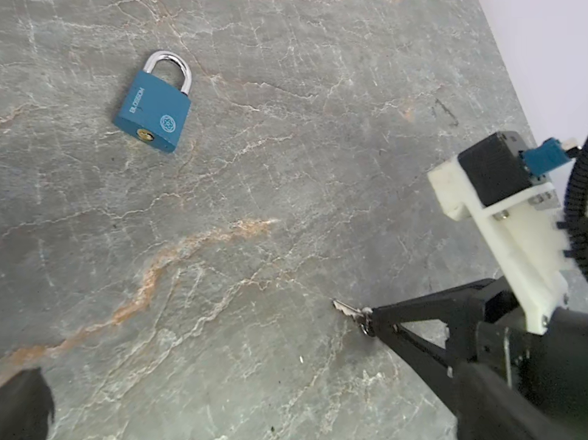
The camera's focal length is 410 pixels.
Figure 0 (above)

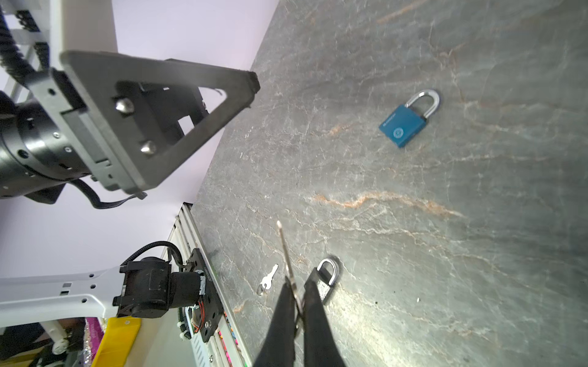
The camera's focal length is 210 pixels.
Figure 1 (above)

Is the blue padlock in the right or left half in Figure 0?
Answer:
left
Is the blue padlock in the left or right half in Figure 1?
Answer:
right
